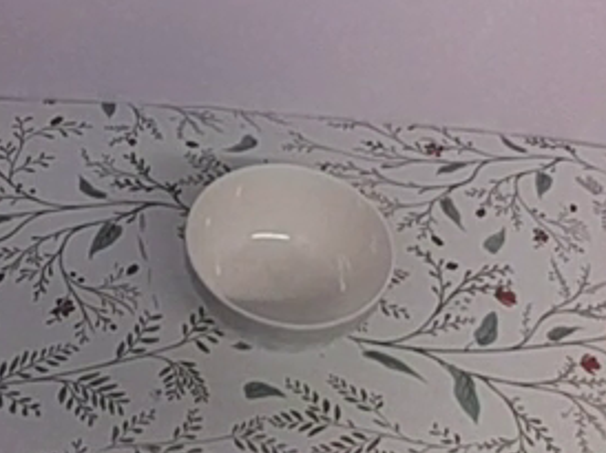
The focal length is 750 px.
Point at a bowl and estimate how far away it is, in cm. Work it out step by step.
Pixel: (286, 244)
Edge pixels: (189, 255), (392, 255)
Size in the image = 392 - 189 = 203 px
Actual size ≈ 11.4 cm
Depth = focal length × actual size / size in the image = 750 × 11.4 / 203 = 42.1 cm
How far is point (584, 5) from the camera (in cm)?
52.3
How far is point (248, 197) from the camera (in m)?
0.445
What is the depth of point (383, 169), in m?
0.561
